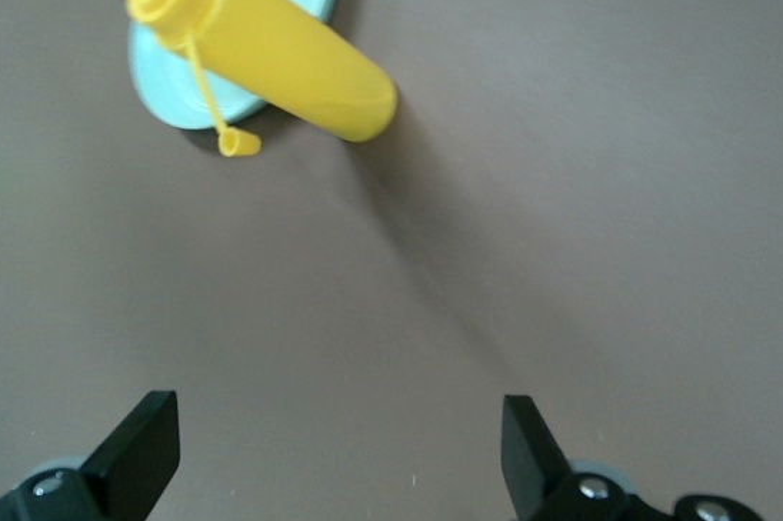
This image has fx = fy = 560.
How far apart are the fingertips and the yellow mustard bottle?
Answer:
14.7 cm
